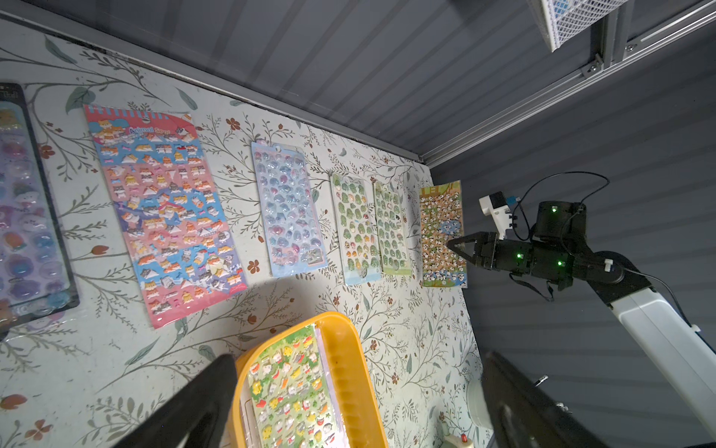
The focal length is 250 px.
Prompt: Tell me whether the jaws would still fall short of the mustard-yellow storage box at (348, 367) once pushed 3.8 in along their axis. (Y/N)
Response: Y.

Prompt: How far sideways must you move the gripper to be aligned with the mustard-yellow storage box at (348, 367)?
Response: Left 0.013 m.

